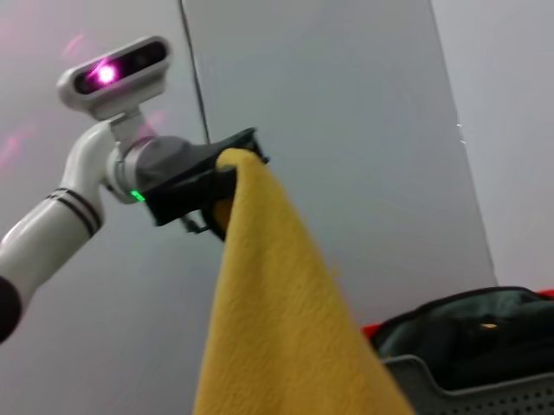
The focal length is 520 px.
Q: What's the depth to the spot at pixel <441, 134>?
A. 0.839 m
B. 0.091 m
C. 0.400 m
D. 0.191 m
A: A
Q: What's the depth to the spot at pixel <328, 66>?
A. 0.425 m
B. 0.217 m
C. 1.633 m
D. 0.834 m
A: D
Q: What's the depth to the spot at pixel <351, 97>?
A. 0.830 m
B. 0.384 m
A: A
Q: What's the depth to the spot at pixel <11, 200>?
A. 0.755 m
B. 1.635 m
A: A
Q: What's the depth to the spot at pixel <54, 57>?
A. 0.218 m
B. 0.788 m
C. 0.414 m
A: B
